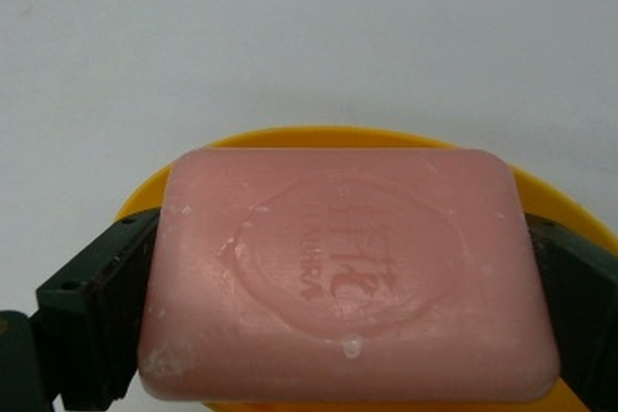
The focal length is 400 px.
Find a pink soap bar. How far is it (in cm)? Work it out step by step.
Location: (345, 281)
Endpoints: (152, 274), (536, 274)
Span in pixels = 536 - 152 = 384 px
Real span ~ 7.5 cm
Depth = focal length * real span / span in pixels = 400 * 7.5 / 384 = 7.8 cm
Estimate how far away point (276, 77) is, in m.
0.181
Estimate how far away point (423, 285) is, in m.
0.073
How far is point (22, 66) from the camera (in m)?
0.211
